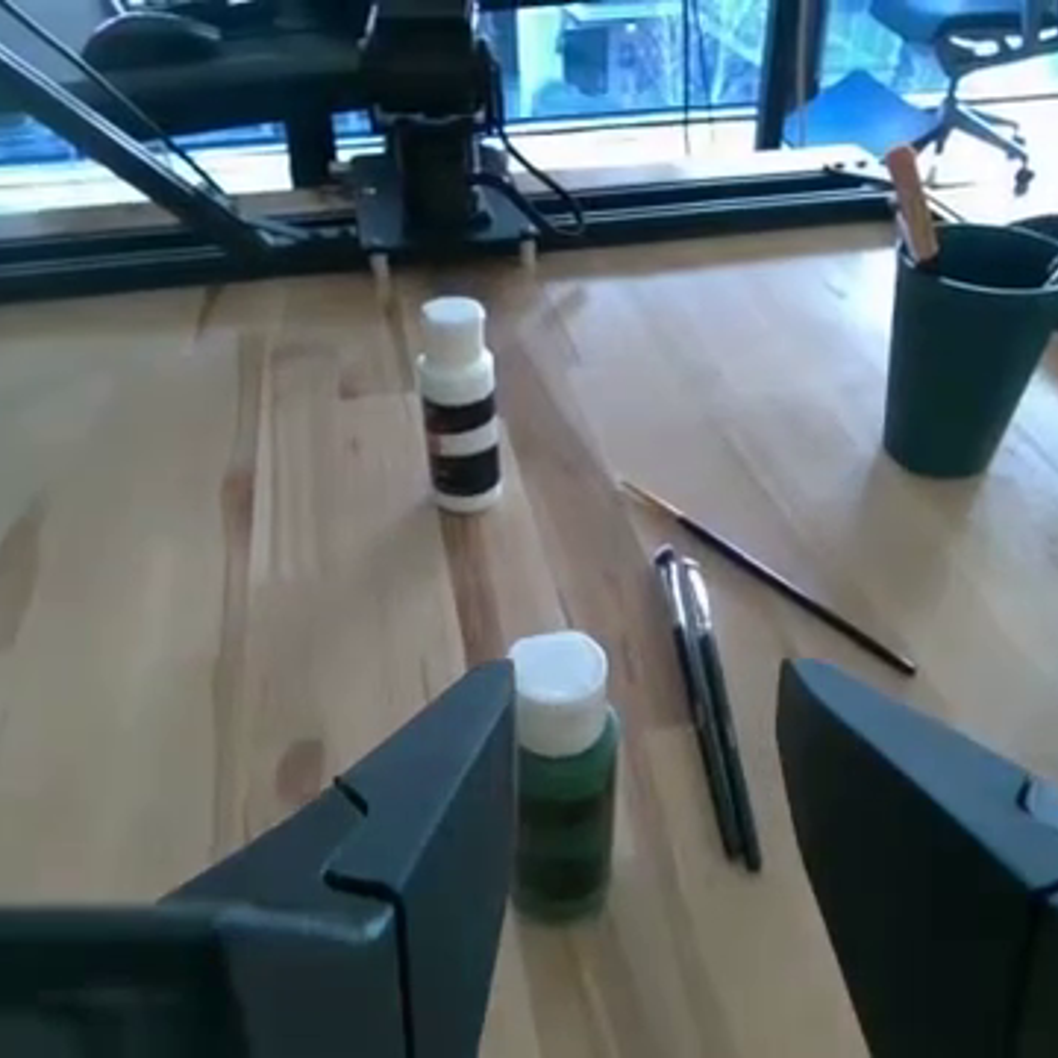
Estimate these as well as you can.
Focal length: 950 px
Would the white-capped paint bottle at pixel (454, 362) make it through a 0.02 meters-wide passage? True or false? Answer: false
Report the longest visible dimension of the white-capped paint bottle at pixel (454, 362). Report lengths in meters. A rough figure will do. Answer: That's around 0.10 meters.
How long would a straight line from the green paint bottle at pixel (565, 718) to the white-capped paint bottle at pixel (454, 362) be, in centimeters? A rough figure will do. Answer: Looks like 21 centimeters.
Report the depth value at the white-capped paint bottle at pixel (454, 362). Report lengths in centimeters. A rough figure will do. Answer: It's roughly 41 centimeters from the lens.
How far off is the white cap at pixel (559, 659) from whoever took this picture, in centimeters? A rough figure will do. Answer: 25 centimeters or so.
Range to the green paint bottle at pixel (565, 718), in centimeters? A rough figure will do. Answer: The camera is 24 centimeters from the green paint bottle at pixel (565, 718).
